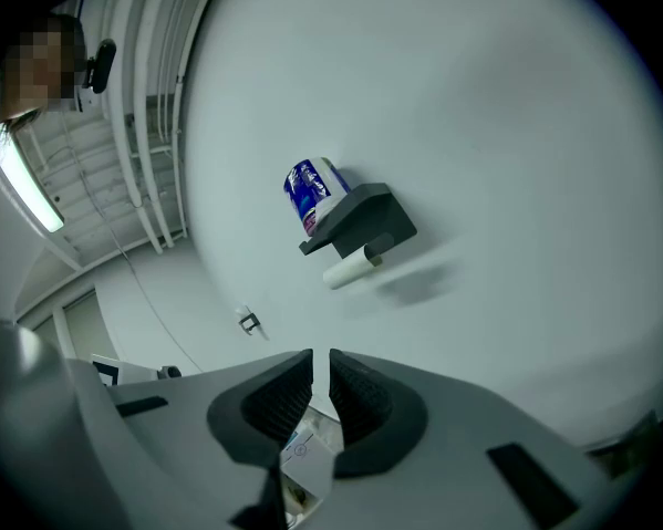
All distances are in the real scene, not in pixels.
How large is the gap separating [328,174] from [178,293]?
2430mm

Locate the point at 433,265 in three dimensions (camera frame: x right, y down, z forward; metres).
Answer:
(0.169, 0.000, 0.256)

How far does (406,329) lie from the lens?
13.28 inches

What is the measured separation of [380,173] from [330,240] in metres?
0.158

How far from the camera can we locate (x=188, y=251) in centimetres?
189.3

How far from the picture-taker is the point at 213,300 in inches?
72.74

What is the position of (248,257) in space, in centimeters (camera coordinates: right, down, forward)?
(-38.9, -3.7, 73.4)

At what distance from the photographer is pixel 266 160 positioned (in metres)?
0.405

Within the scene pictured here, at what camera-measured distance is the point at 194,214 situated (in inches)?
50.24

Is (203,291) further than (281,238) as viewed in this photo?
Yes

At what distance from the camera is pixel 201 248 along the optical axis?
1.529 metres

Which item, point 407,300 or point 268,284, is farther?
point 268,284

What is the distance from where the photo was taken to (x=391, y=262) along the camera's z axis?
1.002ft

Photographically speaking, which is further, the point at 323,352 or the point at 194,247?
the point at 194,247

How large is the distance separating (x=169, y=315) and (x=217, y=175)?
1.945 m

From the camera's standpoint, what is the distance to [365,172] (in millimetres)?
264

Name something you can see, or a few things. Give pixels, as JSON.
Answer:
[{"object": "holder", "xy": [363, 216]}]

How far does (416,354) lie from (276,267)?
517mm
